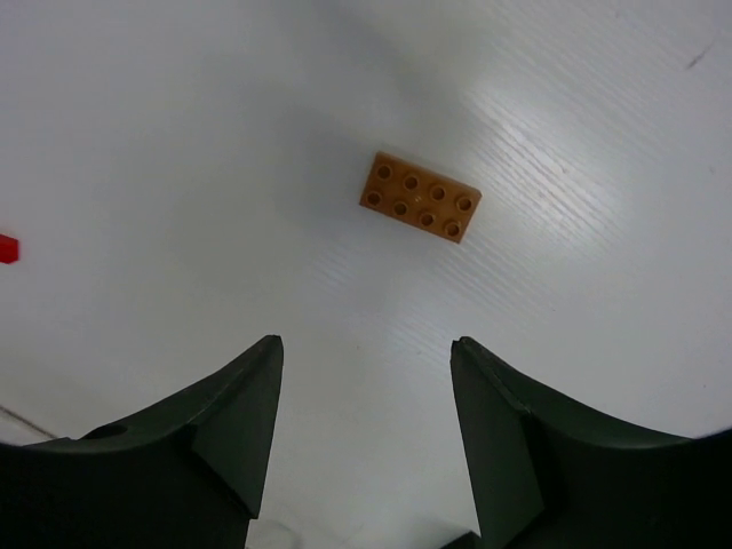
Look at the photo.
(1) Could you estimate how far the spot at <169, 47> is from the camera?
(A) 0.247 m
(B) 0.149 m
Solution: (A)
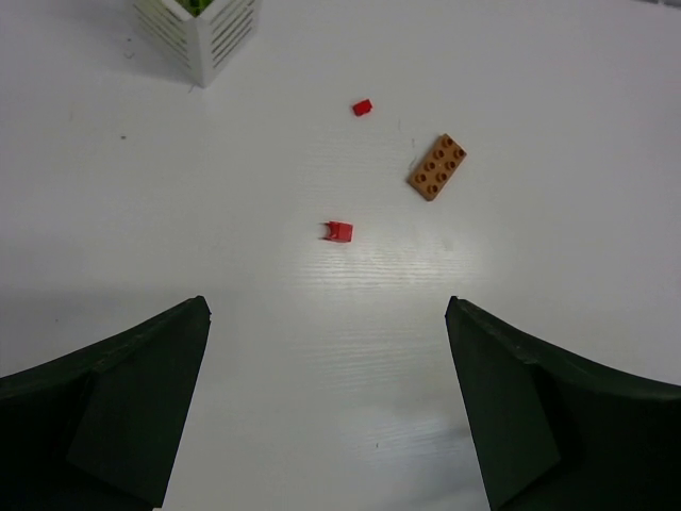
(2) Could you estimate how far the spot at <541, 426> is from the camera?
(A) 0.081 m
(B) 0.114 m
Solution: (A)
